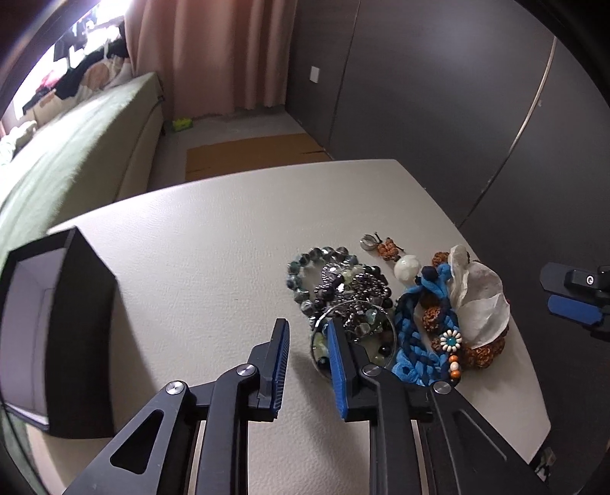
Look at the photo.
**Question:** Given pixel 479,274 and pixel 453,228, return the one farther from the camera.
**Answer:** Pixel 453,228

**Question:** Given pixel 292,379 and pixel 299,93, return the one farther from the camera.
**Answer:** Pixel 299,93

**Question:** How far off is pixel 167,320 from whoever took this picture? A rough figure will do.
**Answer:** Roughly 13 centimetres

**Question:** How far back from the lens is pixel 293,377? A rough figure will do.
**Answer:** Roughly 12 centimetres

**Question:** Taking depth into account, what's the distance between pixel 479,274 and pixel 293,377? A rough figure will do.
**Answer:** Roughly 14 centimetres

